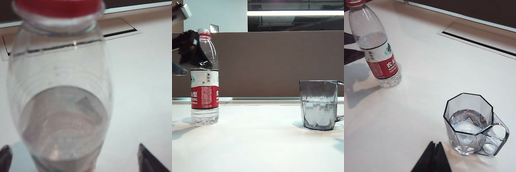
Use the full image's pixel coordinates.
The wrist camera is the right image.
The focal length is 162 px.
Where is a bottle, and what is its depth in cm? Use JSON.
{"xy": [374, 47], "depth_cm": 34.7}
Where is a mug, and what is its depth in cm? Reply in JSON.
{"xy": [469, 120], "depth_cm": 33.7}
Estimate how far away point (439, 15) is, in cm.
73.3
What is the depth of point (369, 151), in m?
0.325
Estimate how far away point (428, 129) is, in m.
0.354
